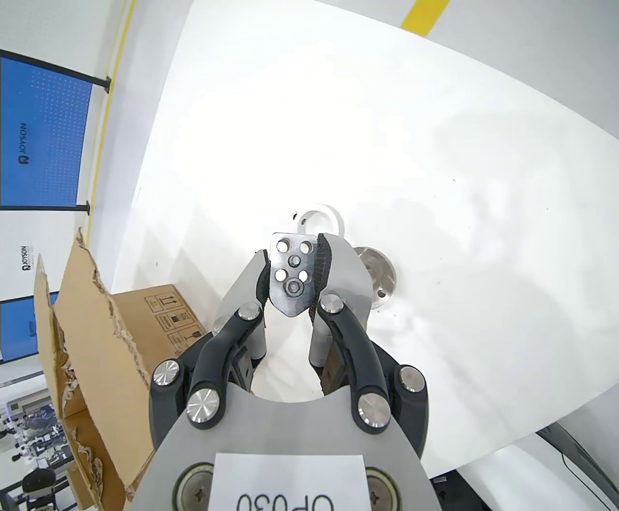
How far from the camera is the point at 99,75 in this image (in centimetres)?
203.1

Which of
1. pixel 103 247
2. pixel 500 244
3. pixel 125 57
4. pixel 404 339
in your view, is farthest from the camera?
pixel 103 247

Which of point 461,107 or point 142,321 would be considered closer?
point 461,107

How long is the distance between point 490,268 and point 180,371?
194 mm

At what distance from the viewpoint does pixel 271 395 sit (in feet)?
0.944

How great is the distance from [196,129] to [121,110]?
2.348 m

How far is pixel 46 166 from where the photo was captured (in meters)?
2.128

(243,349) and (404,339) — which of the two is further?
(404,339)

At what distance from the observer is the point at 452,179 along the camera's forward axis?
163mm

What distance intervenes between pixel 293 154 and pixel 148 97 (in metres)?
2.070

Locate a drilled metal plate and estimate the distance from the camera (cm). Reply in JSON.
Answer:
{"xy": [291, 275], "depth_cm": 11.3}

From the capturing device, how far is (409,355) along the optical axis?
0.624ft

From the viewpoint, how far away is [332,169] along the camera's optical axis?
21.8 centimetres

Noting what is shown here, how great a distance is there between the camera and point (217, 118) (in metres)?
0.307

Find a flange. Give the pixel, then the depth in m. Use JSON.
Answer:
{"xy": [380, 280], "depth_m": 0.195}

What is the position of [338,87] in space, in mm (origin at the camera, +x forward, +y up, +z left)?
(207, 147, -39)

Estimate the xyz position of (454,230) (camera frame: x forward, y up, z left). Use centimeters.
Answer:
(16.5, 1.2, -11.7)

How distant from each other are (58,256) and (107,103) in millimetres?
2001

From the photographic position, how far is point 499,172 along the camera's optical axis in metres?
0.147
